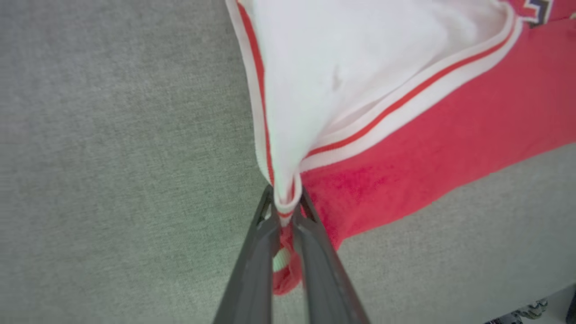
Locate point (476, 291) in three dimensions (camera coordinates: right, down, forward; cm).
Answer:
(14.2, 10.2, 15.5)

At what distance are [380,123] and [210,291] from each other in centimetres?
13.4

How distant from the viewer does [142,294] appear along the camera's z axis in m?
0.123

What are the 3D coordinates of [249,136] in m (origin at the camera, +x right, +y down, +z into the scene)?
(-0.019, -0.010, 0.115)

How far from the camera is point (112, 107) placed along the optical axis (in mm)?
108

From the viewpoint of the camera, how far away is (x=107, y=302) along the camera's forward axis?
0.399 feet

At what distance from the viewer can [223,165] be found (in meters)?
0.116

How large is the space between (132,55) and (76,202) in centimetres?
8.3

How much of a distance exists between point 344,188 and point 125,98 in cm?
11.9

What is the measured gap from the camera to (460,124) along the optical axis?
115mm

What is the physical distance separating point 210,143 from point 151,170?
3.4 cm

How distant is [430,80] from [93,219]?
0.191 meters

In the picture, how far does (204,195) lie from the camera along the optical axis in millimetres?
117

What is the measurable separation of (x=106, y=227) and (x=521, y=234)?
0.267 m

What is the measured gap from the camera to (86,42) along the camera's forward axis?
0.341ft

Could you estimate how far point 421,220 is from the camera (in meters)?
0.132

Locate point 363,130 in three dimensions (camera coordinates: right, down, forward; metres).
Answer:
(0.038, -0.013, 0.109)

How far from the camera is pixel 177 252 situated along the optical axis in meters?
0.121
